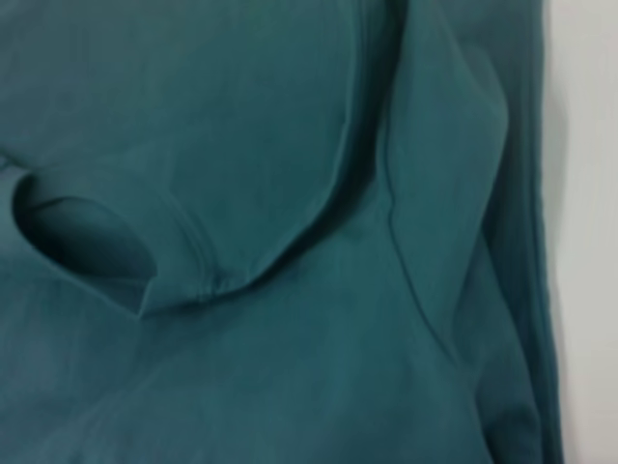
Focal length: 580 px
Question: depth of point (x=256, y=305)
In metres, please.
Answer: I'd estimate 0.260 m.

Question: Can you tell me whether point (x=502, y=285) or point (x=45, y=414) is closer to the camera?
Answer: Point (x=502, y=285) is in front.

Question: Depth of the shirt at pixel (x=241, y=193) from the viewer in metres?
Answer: Its depth is about 0.292 m.

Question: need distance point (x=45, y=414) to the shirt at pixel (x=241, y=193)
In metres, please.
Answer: It's about 0.135 m.

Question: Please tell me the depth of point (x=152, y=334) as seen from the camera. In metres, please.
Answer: It's about 0.272 m away.

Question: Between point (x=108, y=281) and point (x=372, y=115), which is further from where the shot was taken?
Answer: point (x=108, y=281)

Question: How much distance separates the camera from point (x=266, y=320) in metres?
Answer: About 0.254 m.

